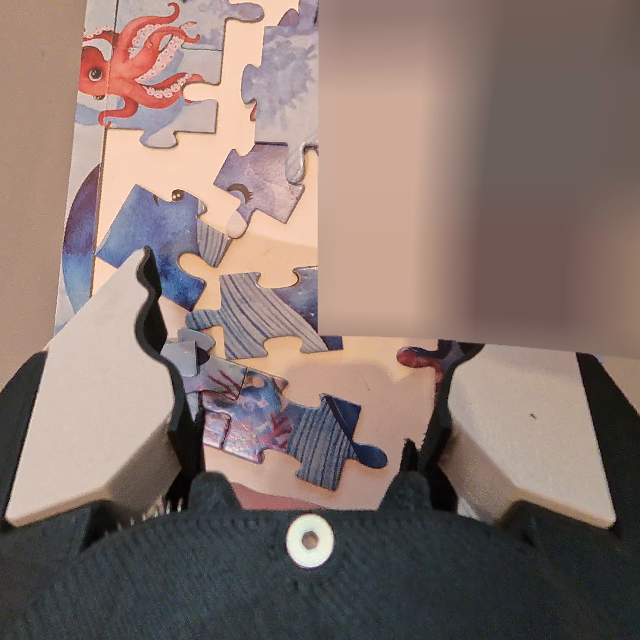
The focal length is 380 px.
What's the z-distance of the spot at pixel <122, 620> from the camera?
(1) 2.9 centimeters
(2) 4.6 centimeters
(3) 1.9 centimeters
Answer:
(2) 4.6 centimeters
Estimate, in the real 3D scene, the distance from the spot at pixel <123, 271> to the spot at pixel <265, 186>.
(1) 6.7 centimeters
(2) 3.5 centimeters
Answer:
(1) 6.7 centimeters
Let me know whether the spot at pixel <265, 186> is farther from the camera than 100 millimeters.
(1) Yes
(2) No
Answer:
(1) Yes
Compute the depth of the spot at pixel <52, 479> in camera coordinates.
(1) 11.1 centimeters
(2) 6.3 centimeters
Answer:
(2) 6.3 centimeters
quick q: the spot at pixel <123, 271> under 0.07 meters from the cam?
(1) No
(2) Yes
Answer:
(1) No
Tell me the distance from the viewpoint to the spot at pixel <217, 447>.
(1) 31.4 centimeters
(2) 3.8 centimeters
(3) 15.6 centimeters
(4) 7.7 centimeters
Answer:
(3) 15.6 centimeters
